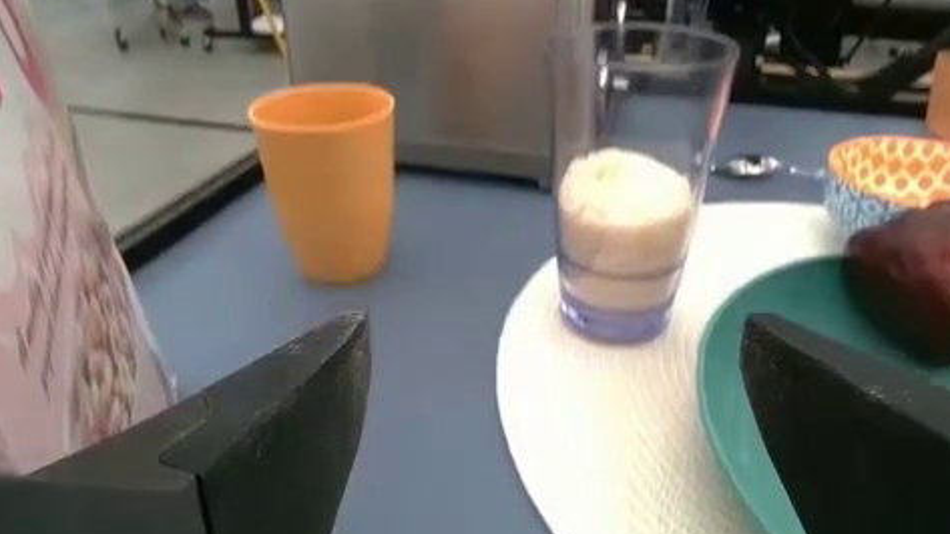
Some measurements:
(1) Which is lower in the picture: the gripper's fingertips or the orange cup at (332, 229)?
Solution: the gripper's fingertips
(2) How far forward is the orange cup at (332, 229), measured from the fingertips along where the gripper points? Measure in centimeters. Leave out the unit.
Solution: 25.1
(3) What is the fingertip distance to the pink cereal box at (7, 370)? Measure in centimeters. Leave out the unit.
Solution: 8.8
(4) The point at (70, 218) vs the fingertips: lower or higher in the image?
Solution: higher
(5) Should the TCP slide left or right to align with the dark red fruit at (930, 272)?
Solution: right
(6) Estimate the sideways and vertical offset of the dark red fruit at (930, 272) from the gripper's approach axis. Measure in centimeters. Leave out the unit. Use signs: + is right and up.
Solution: (18.1, -5.6)
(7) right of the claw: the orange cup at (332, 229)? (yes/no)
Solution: no
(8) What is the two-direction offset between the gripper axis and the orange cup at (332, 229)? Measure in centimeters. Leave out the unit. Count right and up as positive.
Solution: (-10.6, -6.4)
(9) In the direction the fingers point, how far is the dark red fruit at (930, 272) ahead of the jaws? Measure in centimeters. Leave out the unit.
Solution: 17.0
